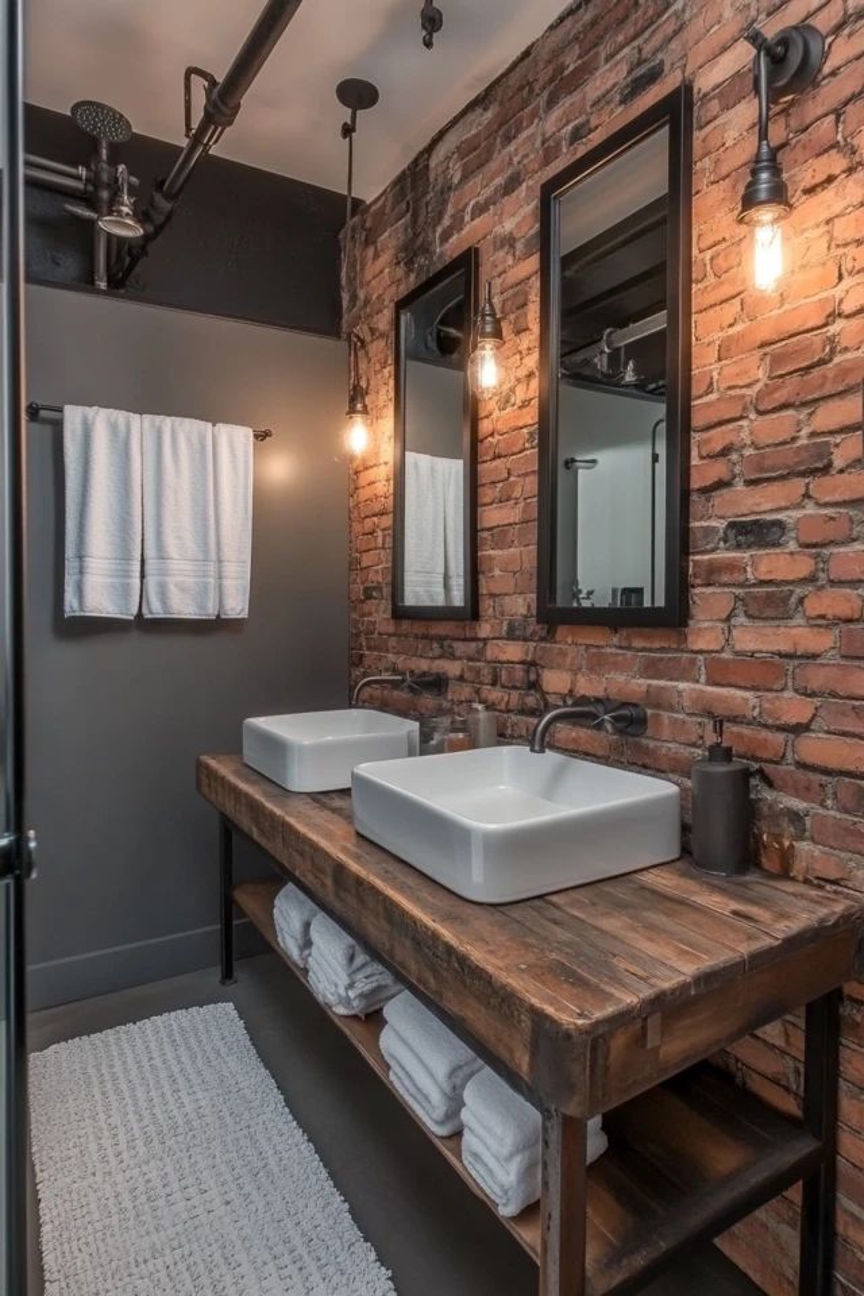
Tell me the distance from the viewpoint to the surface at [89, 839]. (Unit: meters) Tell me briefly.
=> Around 2.04 m.
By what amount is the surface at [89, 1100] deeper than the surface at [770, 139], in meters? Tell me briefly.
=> By about 0.43 m.
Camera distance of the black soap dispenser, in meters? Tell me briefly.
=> 1.23 m from the camera.
